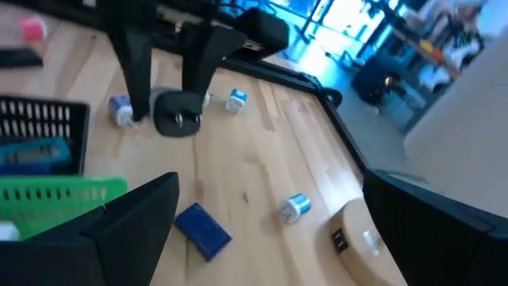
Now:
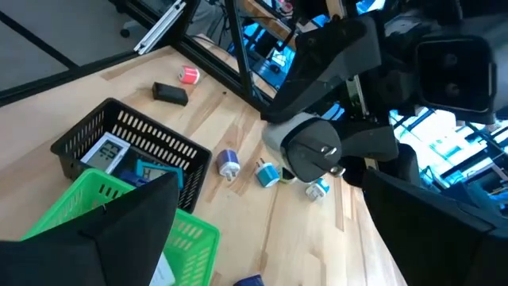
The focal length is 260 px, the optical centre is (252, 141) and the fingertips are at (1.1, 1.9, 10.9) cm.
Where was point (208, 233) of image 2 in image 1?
[113, 187]
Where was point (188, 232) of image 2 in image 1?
[93, 195]
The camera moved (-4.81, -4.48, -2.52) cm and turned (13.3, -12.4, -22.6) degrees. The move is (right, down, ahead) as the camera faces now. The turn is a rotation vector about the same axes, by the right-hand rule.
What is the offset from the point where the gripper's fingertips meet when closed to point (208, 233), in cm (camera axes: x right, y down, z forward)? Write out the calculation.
Match in image 1: (113, 187)
Lens distortion: small
With the camera's turn undone = (113, 187) rotated by (-13.3, 12.4, 22.6) degrees = (156, 199)
Parallax in x = 156 - 208 = -52 px
Pixels from centre = 156 - 252 = -96 px
Depth = (focal length · move right - pixels from centre · move ahead) / parallax = (260 · (-4.81) - (-96) · (-2.52)) / (-52) = (-1250.6 - 241.92) / (-52) = -1492.52 / (-52) = 28.7 cm
Right of the camera = (x - centre x) · depth / focal length = (208 - 252) · 28.7 / 260 = -4.9 cm
Down from the camera = (y - centre y) · depth / focal length = (233 - 141) · 28.7 / 260 = 10.2 cm
From the fingertips = (right, down, depth) - fingertips = (-4.9, 10.2, 28.7) - (1.1, 1.9, 10.9) = (-6.0, 8.3, 17.8) cm
Between the fingers? no
